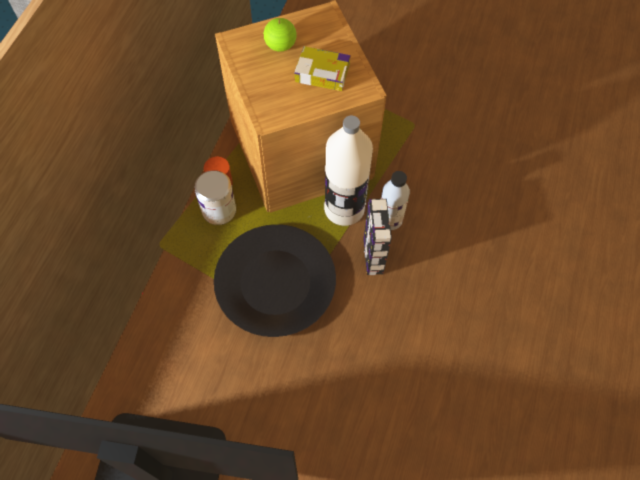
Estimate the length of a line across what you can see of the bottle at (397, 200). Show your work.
True size ≈ 4.8 cm
Edge pixels: (382, 197), (406, 202)
Size in the image = √((406 − 382)² + (202 − 197)²) = 25 px
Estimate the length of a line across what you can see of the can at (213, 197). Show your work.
True size ≈ 6.9 cm
Edge pixels: (199, 201), (232, 194)
Size in the image = √((232 − 199)² + (201 − 194)²) = 34 px
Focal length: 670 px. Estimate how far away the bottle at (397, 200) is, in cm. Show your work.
Distance from the camera = focal length × true size ÷ size in the image = 670 × 4.8 ÷ 25 = 128.6 cm
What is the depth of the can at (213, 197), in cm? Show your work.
Distance from the camera = focal length × true size ÷ size in the image = 670 × 6.9 ÷ 34 = 136.0 cm
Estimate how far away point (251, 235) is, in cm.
142.7
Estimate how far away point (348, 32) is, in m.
1.329
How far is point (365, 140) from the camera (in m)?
1.244
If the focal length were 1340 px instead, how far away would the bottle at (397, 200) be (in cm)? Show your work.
Distance from the camera = focal length × true size ÷ size in the image = 1340 × 4.8 ÷ 25 = 257.3 cm
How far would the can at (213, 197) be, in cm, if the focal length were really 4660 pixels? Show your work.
Distance from the camera = focal length × true size ÷ size in the image = 4660 × 6.9 ÷ 34 = 945.7 cm
